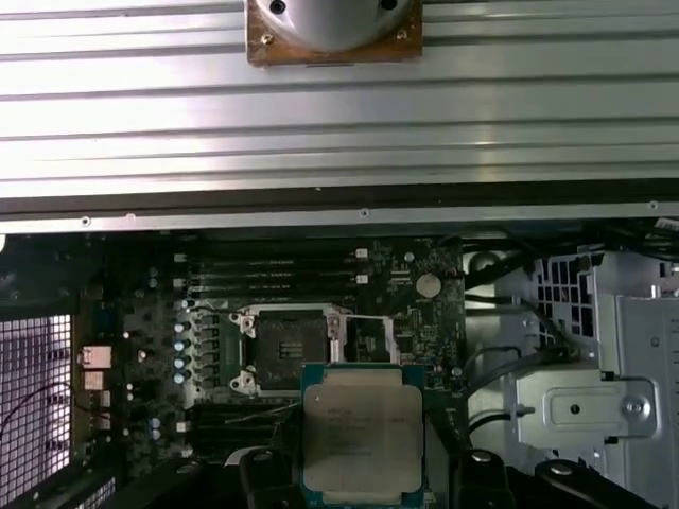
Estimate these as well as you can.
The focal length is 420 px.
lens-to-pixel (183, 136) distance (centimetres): 38.4
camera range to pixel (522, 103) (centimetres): 37.5
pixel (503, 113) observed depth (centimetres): 37.5
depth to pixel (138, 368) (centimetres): 35.0
